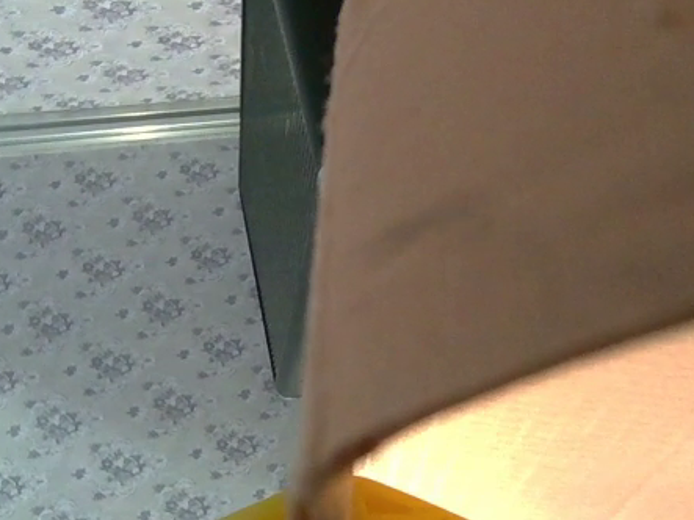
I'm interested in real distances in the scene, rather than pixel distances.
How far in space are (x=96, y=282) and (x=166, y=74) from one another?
260 mm

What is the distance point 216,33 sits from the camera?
66.1cm

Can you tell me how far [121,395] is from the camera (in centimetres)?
69.1

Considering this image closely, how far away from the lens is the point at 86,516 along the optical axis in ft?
2.123

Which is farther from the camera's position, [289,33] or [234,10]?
[234,10]

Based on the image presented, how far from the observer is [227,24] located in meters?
0.648

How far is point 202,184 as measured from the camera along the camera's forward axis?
30.90 inches

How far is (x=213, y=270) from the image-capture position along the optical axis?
75.5 centimetres

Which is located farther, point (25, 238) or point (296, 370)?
point (25, 238)

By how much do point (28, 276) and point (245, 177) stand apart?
38.1 cm

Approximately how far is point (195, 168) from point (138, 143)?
0.079m

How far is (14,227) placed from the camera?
0.722 metres

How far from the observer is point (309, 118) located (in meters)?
0.235

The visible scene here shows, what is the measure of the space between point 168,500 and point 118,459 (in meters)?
0.073

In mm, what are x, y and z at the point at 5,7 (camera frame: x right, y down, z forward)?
(-318, -236, 561)

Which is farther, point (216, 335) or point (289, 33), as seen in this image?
point (216, 335)

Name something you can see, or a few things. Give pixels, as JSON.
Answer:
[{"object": "card", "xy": [572, 94]}]

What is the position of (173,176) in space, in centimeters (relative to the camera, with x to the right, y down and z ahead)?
(-22.3, -10.7, 78.0)
